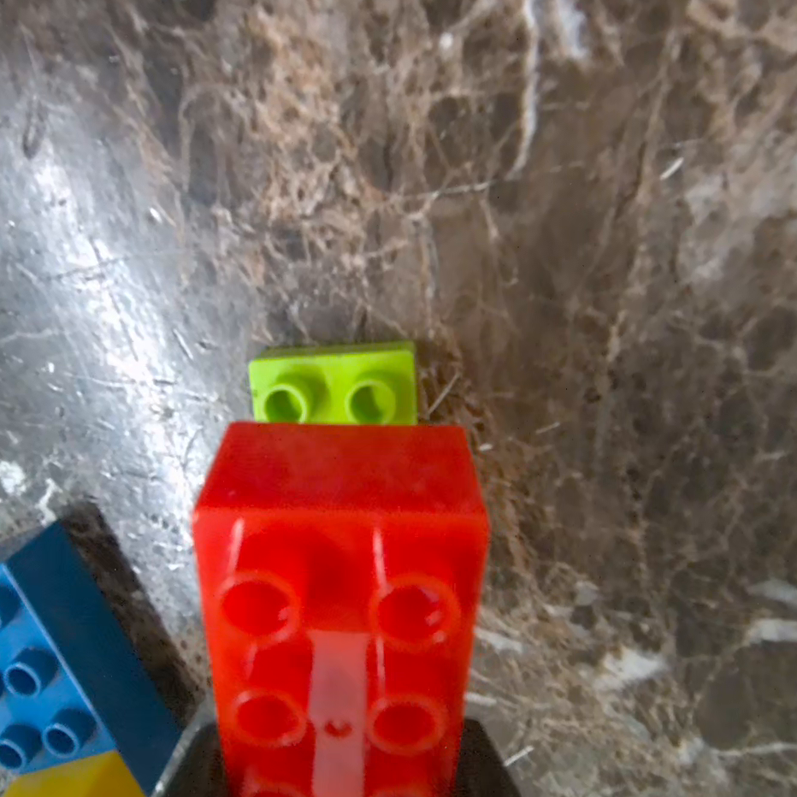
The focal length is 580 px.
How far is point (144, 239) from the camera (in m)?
0.116
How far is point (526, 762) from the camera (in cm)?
14.0
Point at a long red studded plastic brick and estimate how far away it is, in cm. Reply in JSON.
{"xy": [339, 518], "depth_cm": 6.2}
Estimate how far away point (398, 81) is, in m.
0.100
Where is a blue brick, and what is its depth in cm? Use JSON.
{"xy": [26, 639], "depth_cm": 12.9}
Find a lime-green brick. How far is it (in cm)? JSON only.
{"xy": [339, 382], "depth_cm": 10.8}
